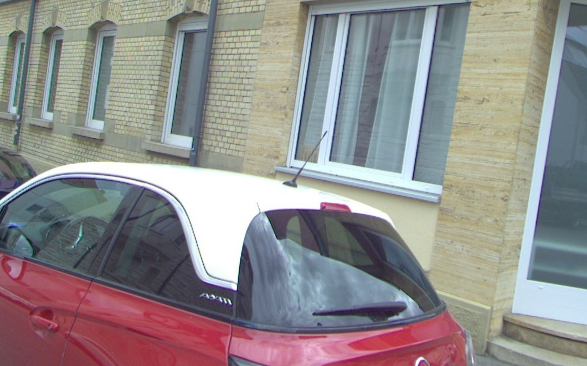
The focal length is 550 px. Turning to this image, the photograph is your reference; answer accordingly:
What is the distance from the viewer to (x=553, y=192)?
4989 millimetres

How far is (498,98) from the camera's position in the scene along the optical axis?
4.80m

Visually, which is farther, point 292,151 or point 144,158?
point 144,158

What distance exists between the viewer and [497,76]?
4.82 meters

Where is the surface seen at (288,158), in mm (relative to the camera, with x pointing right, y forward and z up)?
(-57, 6778, 297)

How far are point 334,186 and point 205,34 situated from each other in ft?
12.1

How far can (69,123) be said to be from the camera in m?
11.0

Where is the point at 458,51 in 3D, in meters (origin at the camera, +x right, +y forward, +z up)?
(1.69, 5.55, 1.30)

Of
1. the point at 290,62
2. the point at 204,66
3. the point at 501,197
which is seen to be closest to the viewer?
the point at 501,197

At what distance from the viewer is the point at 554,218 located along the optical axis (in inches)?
197

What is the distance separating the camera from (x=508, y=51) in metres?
4.78

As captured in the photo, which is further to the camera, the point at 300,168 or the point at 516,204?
the point at 300,168

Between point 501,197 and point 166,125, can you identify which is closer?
point 501,197

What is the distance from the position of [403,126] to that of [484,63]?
1.26 m

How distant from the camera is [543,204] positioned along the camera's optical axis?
5000 mm

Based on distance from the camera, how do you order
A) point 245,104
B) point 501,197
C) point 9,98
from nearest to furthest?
1. point 501,197
2. point 245,104
3. point 9,98

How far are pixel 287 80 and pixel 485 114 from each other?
263 centimetres

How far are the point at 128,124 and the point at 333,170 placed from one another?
4.51 meters

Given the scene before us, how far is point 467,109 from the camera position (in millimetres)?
4999

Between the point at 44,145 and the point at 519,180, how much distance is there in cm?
1028

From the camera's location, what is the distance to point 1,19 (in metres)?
14.4

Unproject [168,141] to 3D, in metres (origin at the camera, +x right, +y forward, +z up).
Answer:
(-2.03, 8.90, 0.65)

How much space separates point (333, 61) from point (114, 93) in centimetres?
503
